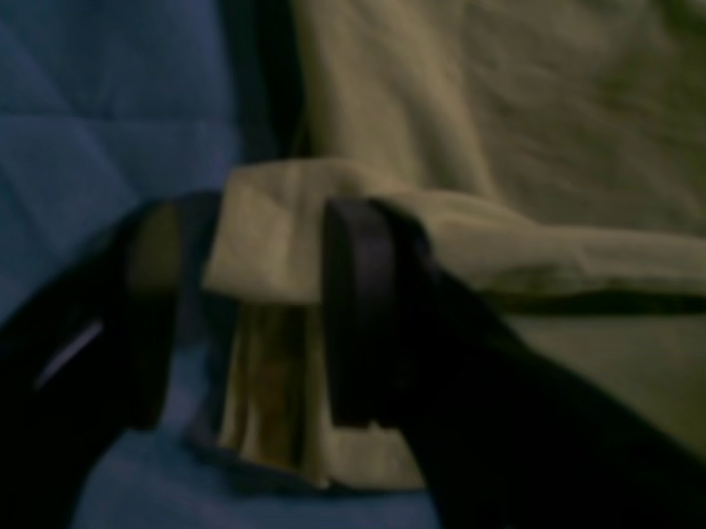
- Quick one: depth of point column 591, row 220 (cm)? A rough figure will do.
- 21 centimetres.
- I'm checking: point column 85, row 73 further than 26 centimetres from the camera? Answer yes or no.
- No.
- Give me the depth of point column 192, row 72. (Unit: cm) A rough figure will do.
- 19 centimetres.
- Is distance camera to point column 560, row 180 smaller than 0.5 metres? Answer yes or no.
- Yes.
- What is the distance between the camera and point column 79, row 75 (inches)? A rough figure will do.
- 7 inches.
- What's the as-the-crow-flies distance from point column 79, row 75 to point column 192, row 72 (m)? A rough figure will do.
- 0.04 metres.
